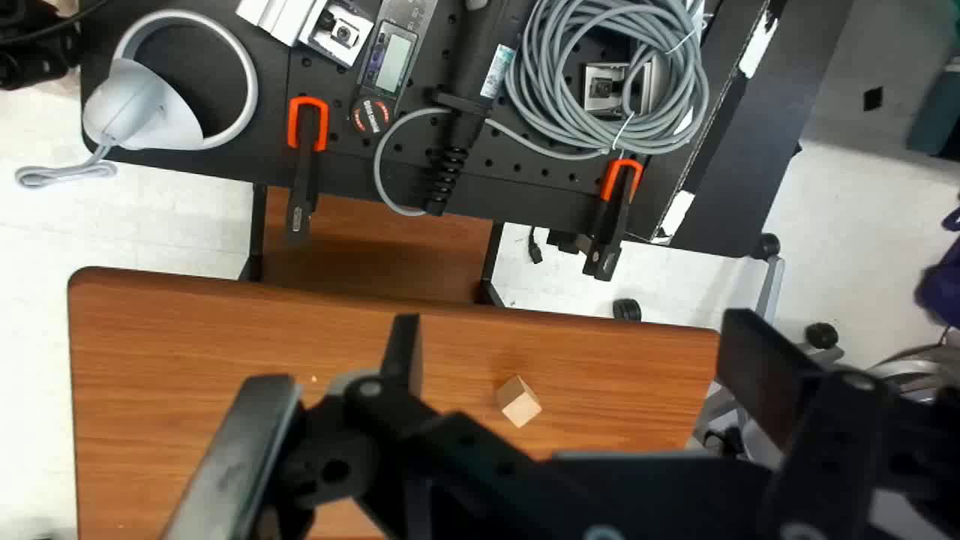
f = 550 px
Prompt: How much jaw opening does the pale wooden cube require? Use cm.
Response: 3.6 cm

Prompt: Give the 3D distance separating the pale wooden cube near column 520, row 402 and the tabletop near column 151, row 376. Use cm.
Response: 32.0 cm

